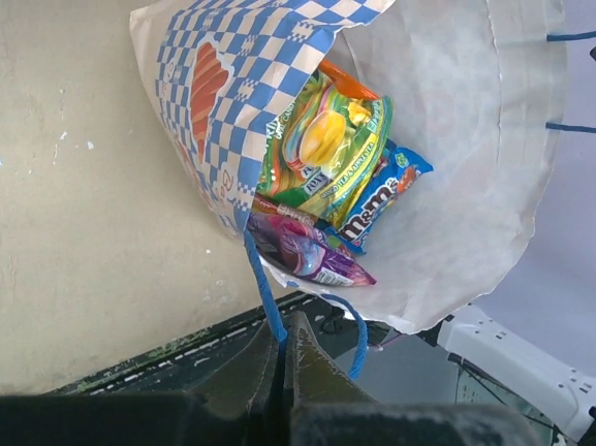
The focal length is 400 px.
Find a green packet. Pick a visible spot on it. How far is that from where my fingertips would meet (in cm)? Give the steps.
Where the fingertips would meet: at (287, 319), depth ≈ 14.8 cm
Green packet: at (326, 141), depth ≈ 34.0 cm
Ahead = object depth - fingertip depth = 34.0 - 14.8 = 19.2 cm
Right of the fingertips ≈ 2.3 cm
Down from the fingertips ≈ -11.7 cm
Straight-line distance = √(ahead² + right² + down²) = √(19.2² + 2.3² + (-11.7)²) = 22.6 cm
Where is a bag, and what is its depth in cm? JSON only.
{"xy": [471, 126], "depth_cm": 37.6}
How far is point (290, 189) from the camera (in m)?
0.357
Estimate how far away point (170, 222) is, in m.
0.431
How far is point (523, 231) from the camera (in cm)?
36.7
